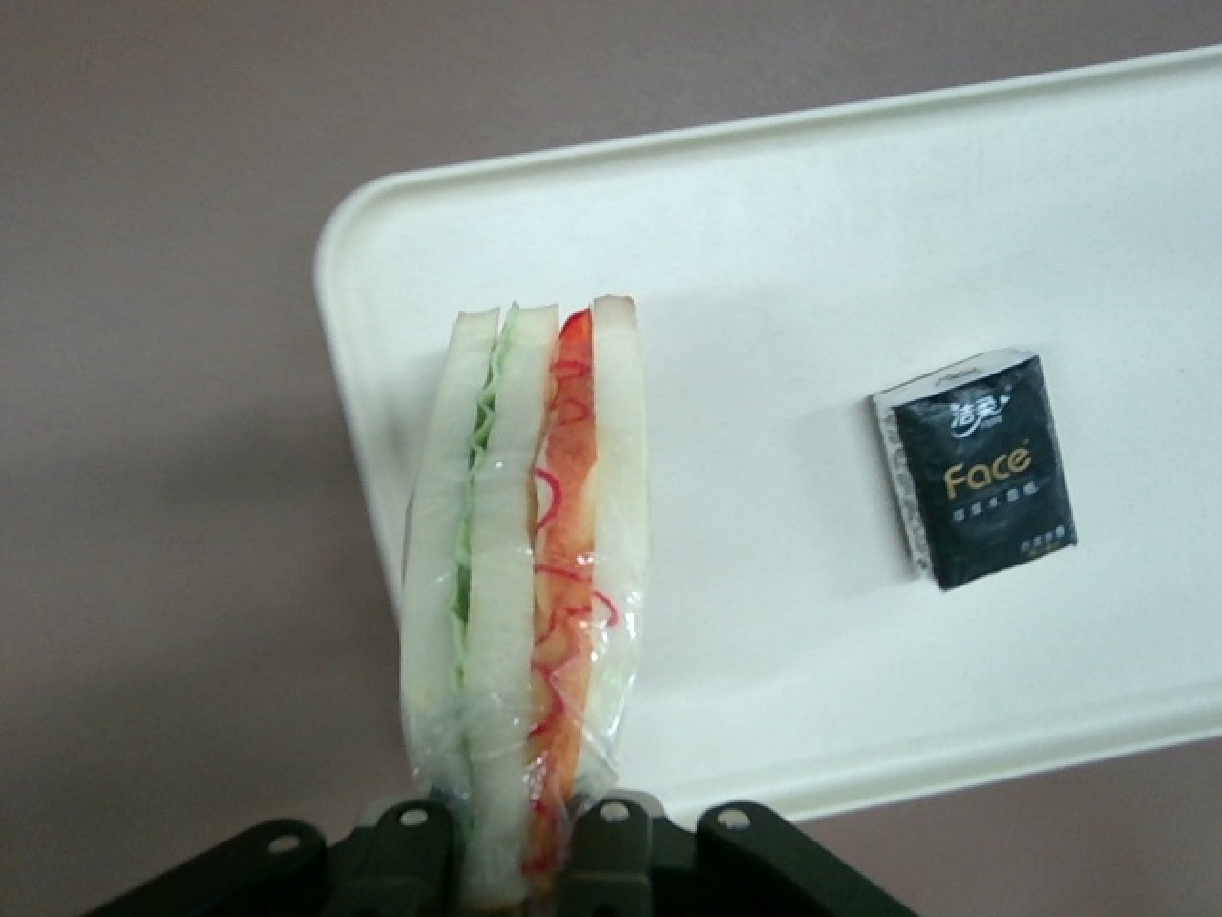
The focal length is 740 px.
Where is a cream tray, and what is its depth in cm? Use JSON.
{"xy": [802, 268], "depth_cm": 27.0}
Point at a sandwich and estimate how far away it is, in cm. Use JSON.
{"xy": [526, 593], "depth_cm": 12.5}
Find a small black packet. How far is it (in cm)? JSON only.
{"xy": [974, 469], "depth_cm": 26.9}
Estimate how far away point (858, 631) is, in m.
0.302
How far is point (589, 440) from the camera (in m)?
0.136
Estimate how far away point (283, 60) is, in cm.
24.2
